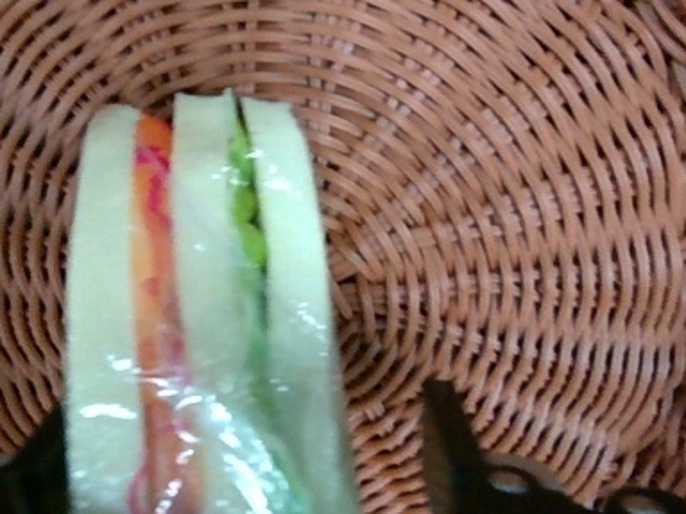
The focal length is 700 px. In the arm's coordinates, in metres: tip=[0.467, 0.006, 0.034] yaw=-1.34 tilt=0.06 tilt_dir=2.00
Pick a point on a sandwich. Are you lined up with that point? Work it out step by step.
Sandwich: pixel (206, 353)
Going straight down, the gripper lands at: (270, 405)
Error right in the picture ≈ -0.007 m
Error up in the picture ≈ 0.028 m
Picture right, in the arm's axes = (cos(yaw), sin(yaw)) = (cos(-1.34), sin(-1.34)) = (0.229, -0.973)
Picture up, in the arm's axes = (-sin(yaw), cos(yaw)) = (0.973, 0.229)
Move = error right * picture right + error up * picture up = -0.007 * (0.229, -0.973) + 0.028 * (0.973, 0.229) = (0.026, 0.013) m
New position = tip + move = (0.467, 0.006) + (0.026, 0.013) = (0.493, 0.019) m
Distance to move = sqrt(0.026^2 + 0.013^2) = 0.029 m
Lined up (within 0.02 m)? 0.029 >= 0.02, so no
